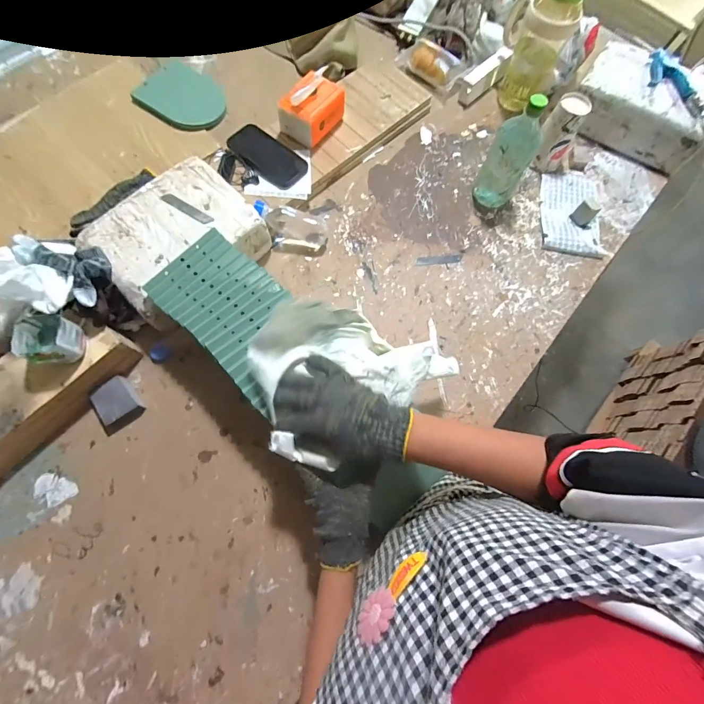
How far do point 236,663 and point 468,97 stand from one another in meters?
1.240

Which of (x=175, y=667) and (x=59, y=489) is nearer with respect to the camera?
(x=175, y=667)

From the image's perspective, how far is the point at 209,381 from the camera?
1.968 ft

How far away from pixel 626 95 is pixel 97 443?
51.39 inches

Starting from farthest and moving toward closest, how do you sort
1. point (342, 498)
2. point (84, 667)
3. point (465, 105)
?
point (465, 105), point (84, 667), point (342, 498)

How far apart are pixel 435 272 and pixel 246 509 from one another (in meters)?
0.557

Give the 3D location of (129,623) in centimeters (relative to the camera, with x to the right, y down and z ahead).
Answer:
(-32.4, 39.6, 49.5)

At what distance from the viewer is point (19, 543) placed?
1.697 feet

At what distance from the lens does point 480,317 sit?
2.177 feet

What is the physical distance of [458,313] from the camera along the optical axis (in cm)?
66.4

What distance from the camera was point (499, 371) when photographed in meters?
0.625

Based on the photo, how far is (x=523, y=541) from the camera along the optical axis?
0.236 meters

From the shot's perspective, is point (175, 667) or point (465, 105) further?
point (465, 105)

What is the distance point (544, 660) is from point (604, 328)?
2084mm

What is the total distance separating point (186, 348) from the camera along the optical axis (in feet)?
2.010

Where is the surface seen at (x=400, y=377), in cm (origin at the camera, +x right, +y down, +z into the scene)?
(6.4, 3.4, 45.4)

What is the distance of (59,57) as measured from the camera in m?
0.769

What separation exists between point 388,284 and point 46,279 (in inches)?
21.60

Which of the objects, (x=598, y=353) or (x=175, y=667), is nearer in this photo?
(x=175, y=667)

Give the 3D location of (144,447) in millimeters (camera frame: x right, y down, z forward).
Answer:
(-346, 159, 566)

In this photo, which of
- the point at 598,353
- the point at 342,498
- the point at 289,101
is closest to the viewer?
the point at 342,498

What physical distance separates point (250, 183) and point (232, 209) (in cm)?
13.1

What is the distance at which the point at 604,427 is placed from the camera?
52.83 inches
